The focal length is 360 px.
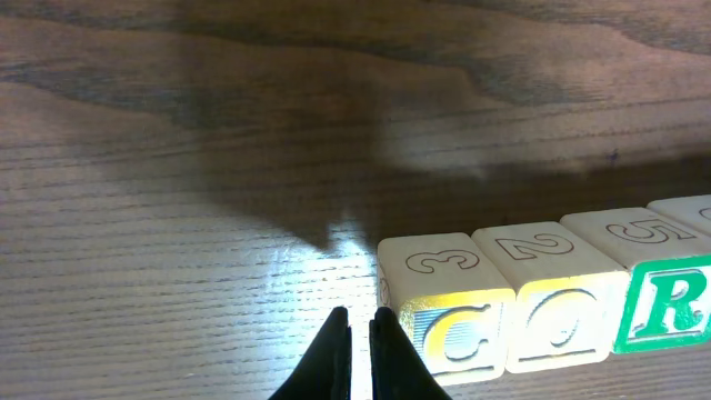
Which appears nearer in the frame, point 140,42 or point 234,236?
point 140,42

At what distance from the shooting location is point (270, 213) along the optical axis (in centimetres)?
10.5

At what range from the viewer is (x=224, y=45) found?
88mm

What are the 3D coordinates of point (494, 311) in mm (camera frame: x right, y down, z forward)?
(33, 27, 88)

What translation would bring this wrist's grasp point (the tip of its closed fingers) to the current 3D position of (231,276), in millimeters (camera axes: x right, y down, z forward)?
(-38, -10, 16)

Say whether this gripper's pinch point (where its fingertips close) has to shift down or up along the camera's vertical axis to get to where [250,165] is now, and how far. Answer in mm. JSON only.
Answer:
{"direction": "up", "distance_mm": 43}

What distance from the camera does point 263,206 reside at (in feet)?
0.34

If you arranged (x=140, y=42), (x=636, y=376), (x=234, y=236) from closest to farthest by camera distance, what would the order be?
1. (x=140, y=42)
2. (x=234, y=236)
3. (x=636, y=376)

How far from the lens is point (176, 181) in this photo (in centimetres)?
9.9

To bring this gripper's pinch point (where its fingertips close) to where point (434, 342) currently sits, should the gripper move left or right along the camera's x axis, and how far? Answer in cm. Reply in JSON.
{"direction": "right", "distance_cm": 2.0}

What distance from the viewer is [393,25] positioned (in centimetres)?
9.1

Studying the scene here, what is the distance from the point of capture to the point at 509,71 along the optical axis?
98 millimetres

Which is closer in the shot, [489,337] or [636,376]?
[489,337]

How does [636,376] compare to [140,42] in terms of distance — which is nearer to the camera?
[140,42]

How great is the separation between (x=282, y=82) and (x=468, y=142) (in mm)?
54

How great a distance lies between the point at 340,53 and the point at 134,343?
0.11m

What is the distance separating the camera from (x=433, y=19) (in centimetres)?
9.1

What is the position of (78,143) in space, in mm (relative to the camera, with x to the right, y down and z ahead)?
(-72, -15, 92)

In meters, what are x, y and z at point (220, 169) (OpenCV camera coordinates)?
(-0.038, -0.008, 0.099)

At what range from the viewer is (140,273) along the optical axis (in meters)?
0.11

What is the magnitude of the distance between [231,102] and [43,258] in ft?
0.23

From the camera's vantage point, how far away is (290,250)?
11.0 centimetres

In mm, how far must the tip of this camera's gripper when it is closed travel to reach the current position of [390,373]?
34

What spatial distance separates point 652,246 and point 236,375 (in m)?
0.13

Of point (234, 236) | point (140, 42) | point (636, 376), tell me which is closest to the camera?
point (140, 42)

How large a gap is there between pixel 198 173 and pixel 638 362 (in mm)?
181

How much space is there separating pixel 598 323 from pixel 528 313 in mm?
21
